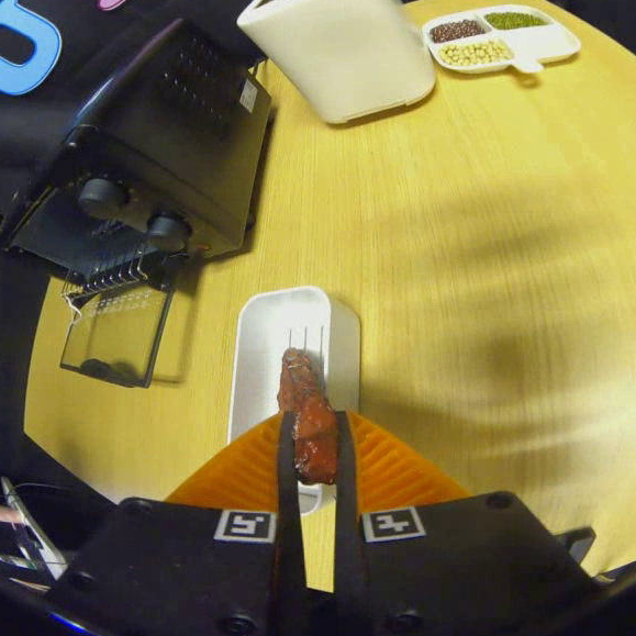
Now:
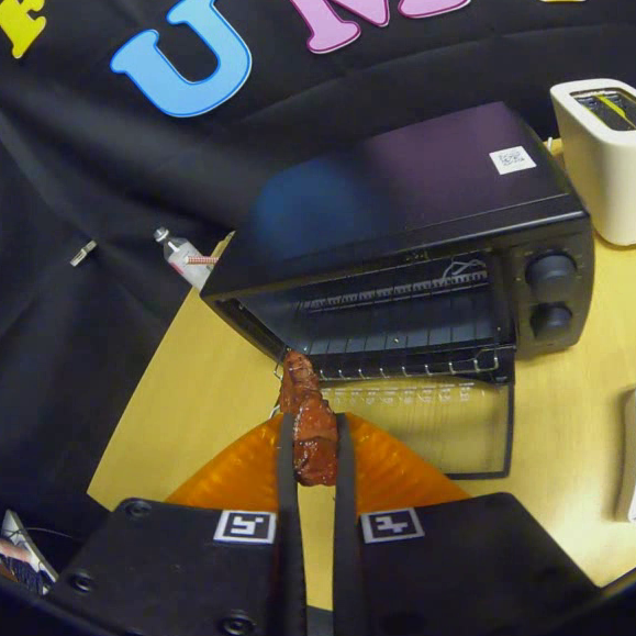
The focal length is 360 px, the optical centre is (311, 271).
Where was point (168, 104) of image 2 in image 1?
[10, 87]
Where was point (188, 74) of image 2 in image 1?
[16, 60]
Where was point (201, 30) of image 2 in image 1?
[15, 25]
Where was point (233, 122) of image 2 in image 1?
[65, 83]
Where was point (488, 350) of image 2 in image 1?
[167, 260]
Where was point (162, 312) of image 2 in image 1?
hidden
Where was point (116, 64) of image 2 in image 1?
out of view
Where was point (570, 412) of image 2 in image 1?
[238, 321]
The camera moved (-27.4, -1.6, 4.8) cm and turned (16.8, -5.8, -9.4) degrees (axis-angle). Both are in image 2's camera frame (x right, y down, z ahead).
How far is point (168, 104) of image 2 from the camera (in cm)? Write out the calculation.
In image 1: (10, 87)
Lens distortion: too large to triangulate
Depth by eye: about 67.8 cm
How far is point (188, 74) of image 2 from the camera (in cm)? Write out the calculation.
In image 1: (16, 60)
Lens distortion: too large to triangulate
Depth by eye: about 62.1 cm
